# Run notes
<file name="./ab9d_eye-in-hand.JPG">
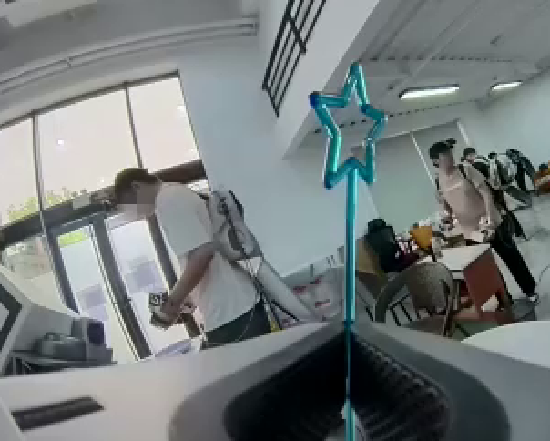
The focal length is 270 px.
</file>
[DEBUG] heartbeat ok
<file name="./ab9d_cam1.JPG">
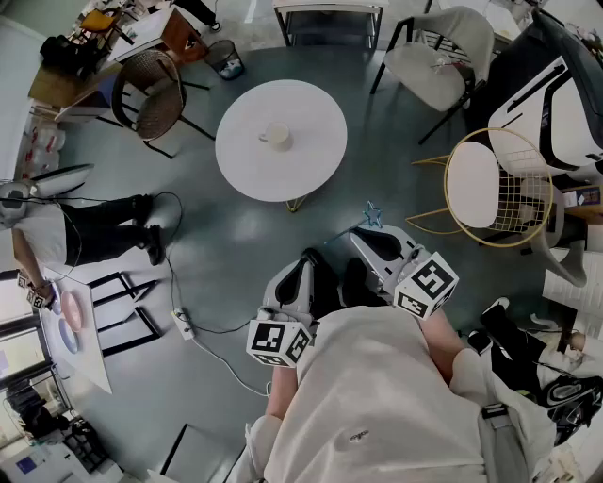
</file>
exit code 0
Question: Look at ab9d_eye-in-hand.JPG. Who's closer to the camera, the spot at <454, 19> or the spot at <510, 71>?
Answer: the spot at <454, 19>

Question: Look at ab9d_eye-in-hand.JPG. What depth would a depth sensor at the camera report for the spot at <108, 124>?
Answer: approx. 4.26 m

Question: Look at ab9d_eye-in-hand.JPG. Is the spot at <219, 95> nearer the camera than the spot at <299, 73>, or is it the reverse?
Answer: the spot at <299, 73>

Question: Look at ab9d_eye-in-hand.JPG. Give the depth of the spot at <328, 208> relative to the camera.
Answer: approx. 4.39 m

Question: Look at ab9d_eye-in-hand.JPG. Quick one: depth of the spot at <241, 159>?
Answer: approx. 4.34 m

